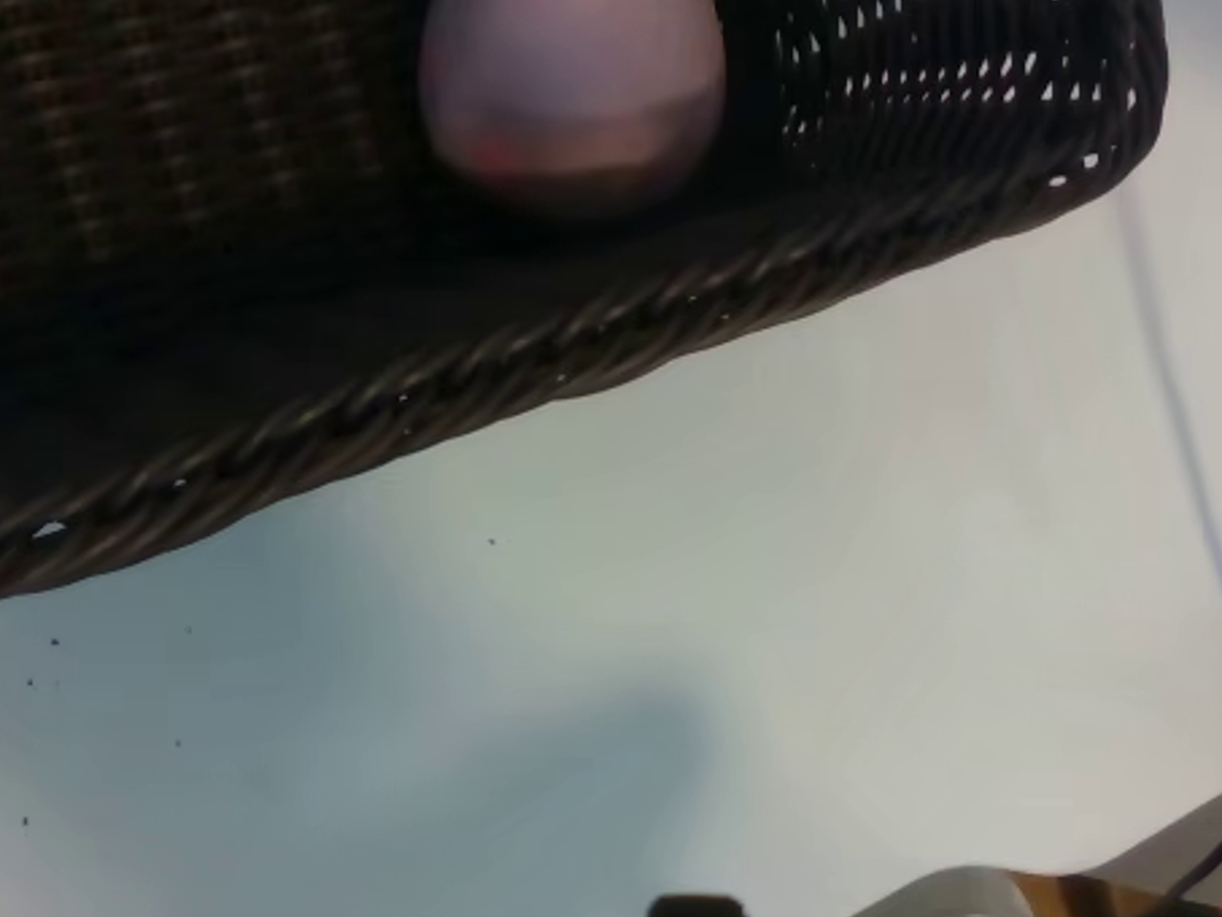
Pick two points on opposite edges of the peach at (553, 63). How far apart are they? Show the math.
Actual size ≈ 6.9 cm
Edges: (419, 63), (724, 63)
Size in the image = 724 - 419 = 305 px
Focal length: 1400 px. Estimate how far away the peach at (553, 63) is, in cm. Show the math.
Distance = focal length · actual size / size in the image = 1400 · 6.9 / 305 = 31.7 cm
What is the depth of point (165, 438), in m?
0.244
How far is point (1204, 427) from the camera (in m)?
0.442
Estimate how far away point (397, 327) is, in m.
0.277
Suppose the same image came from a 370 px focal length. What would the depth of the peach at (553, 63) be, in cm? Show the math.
Distance = focal length · actual size / size in the image = 370 · 6.9 / 305 = 8.4 cm
